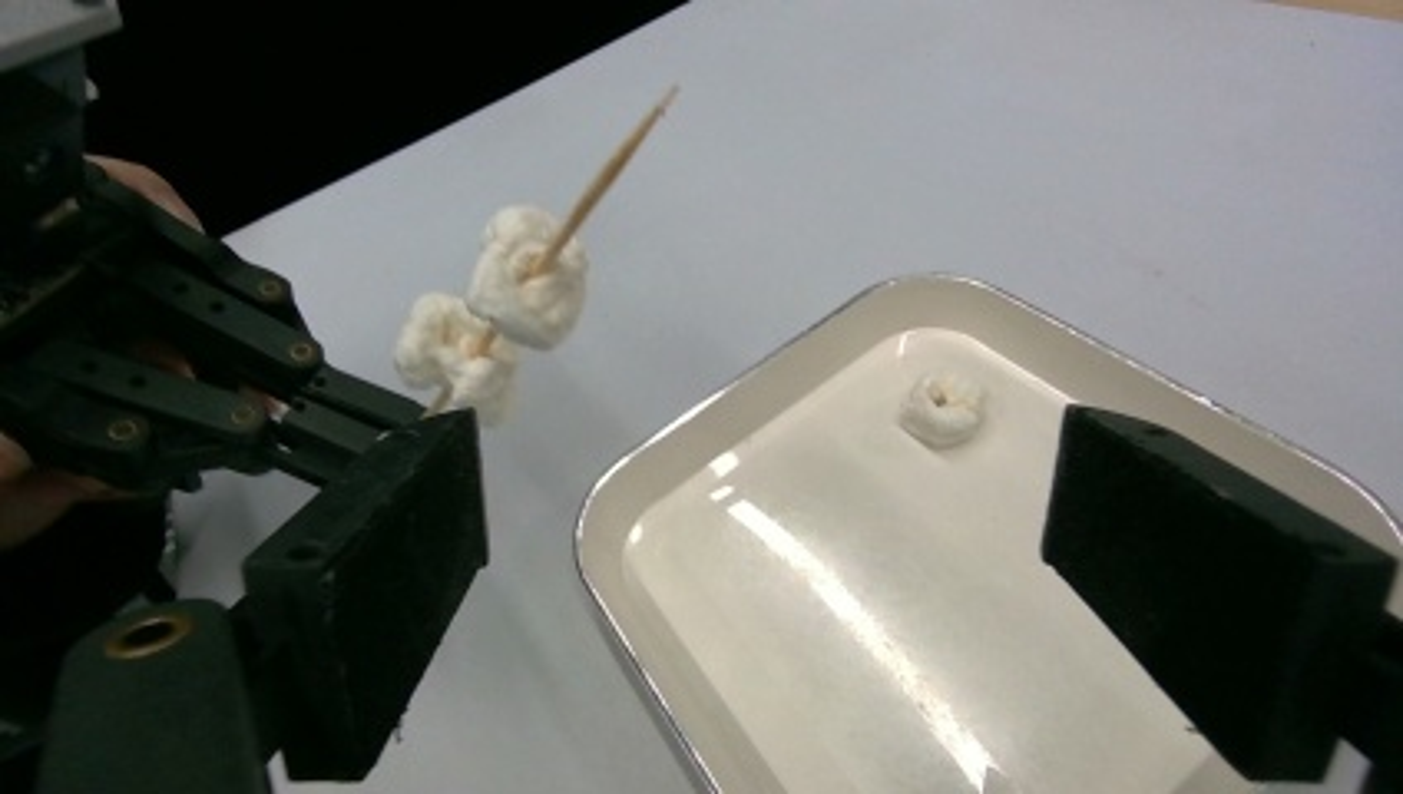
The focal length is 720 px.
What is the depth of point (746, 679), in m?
0.18
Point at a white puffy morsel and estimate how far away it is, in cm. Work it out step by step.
Pixel: (941, 405)
Endpoints: (901, 411), (981, 411)
Size in pixels = 981 - 901 = 80 px
Physical size ≈ 2.1 cm
Depth = focal length · physical size / size in pixels = 720 · 2.1 / 80 = 18.9 cm
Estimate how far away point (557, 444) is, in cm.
24.9
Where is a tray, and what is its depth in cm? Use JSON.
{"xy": [865, 653], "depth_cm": 17.3}
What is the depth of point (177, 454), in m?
0.16
